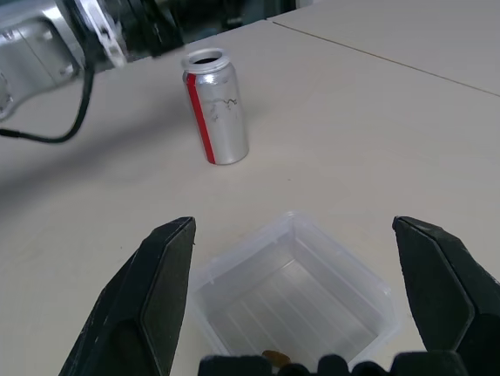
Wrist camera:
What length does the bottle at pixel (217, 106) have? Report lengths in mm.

125

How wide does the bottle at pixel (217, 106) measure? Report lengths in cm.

5.2

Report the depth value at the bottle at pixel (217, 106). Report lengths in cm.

35.1

